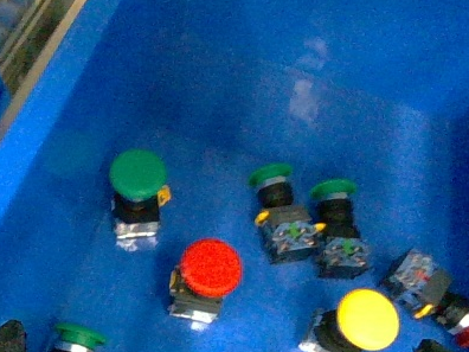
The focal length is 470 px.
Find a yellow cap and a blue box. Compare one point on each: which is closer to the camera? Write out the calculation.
Yellow cap: pixel (368, 320), depth ≈ 28.8 cm
Blue box: pixel (345, 57), depth ≈ 45.0 cm
Comparison: 28.8 < 45.0
Closer: yellow cap
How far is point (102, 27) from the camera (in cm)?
24.5
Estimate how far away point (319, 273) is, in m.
0.385
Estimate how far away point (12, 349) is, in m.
0.091
